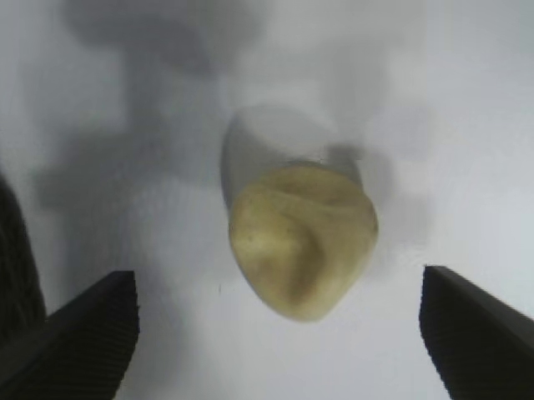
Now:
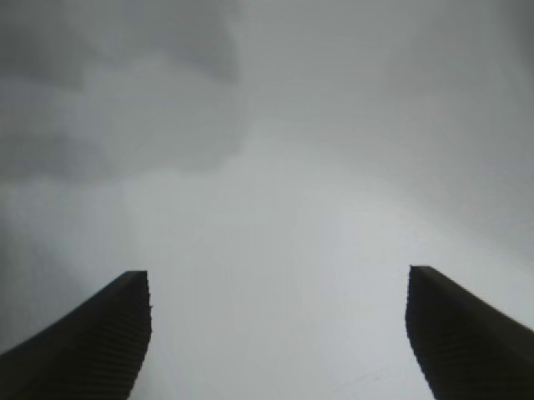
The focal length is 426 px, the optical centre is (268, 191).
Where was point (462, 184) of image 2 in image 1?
out of view
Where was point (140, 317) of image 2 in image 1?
on the gripper
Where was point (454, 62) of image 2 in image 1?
out of view
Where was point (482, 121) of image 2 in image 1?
out of view
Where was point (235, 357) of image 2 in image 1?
[333, 350]
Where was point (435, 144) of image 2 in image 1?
out of view
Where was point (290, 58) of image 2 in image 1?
out of view
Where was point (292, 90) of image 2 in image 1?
out of view
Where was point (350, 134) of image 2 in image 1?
out of view
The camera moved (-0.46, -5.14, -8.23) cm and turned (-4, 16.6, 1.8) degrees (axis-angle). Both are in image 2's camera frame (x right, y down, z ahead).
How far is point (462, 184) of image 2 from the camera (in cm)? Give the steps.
In image 1: out of view, so can't triangulate
Depth ≈ 26.8 cm
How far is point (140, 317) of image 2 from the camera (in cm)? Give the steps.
In image 1: it moves with the camera, so can't triangulate
Depth ≈ 11.4 cm
